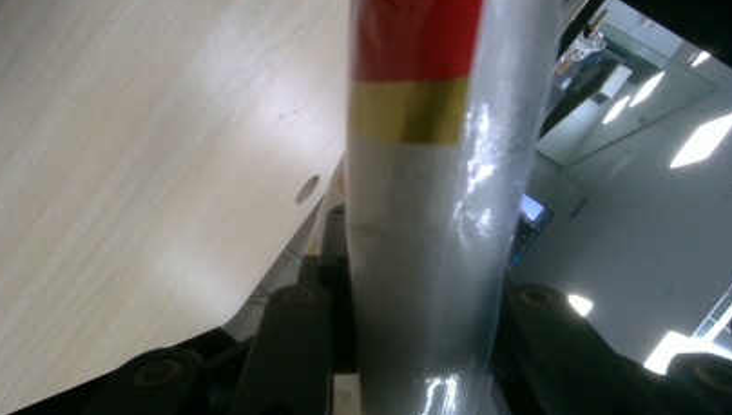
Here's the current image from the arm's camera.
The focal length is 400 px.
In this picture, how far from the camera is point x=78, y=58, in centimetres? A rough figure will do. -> 17 cm
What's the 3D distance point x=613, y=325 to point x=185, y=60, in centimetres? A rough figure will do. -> 386 cm
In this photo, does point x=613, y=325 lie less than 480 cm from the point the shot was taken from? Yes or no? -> yes
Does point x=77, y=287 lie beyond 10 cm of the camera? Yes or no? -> yes
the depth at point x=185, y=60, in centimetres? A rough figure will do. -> 23 cm
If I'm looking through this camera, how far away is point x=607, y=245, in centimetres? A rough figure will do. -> 367 cm
